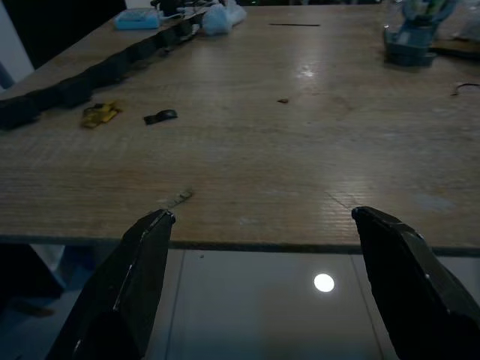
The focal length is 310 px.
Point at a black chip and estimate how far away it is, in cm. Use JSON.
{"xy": [159, 118], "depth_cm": 33.8}
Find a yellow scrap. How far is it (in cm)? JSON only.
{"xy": [98, 113], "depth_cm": 34.6}
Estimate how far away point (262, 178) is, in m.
0.258
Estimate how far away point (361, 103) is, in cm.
35.8
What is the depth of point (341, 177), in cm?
25.7
